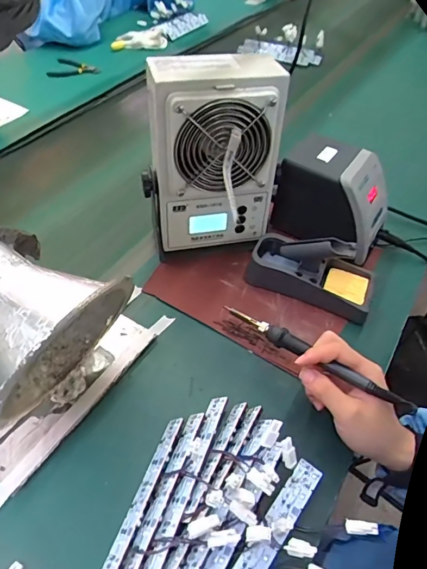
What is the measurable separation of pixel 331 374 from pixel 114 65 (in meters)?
1.034

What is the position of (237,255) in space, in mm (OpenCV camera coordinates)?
(35, -42, 640)

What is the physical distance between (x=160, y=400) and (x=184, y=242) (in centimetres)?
22.4

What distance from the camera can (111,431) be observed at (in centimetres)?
47.1

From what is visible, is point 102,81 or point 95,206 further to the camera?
point 102,81

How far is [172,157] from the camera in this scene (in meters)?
0.507

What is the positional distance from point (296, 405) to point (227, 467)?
109 millimetres

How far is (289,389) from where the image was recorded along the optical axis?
1.617 ft

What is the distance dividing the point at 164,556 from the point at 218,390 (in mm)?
177

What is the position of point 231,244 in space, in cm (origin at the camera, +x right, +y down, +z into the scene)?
(2.6, -5.8, 63.2)

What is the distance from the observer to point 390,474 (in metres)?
0.457

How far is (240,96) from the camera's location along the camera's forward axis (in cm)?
46.8

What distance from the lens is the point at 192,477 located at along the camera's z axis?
1.355 ft

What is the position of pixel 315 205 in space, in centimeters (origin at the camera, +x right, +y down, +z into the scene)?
(13.7, -10.7, 58.7)

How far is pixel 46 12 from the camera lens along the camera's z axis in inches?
46.70

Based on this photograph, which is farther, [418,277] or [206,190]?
[418,277]

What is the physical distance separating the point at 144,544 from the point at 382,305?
0.388 metres

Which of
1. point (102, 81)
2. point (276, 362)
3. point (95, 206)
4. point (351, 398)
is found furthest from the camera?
point (102, 81)

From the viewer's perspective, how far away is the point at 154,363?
50.5 centimetres

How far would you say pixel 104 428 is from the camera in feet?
1.544

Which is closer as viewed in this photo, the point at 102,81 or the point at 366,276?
the point at 366,276

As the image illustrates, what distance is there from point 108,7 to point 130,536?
157.7 centimetres

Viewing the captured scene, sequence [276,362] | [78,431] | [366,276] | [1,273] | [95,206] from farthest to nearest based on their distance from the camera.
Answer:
1. [95,206]
2. [366,276]
3. [276,362]
4. [78,431]
5. [1,273]
